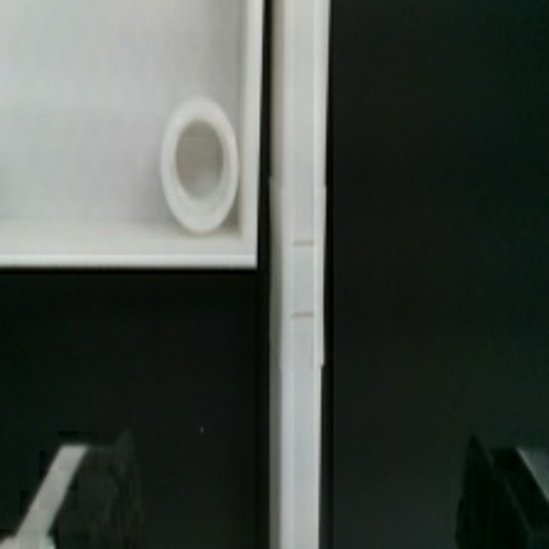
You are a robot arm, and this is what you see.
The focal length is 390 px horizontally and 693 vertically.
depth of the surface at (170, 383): 20.5 cm.
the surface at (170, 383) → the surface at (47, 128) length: 8.9 cm.
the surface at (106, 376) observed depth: 19.7 cm.
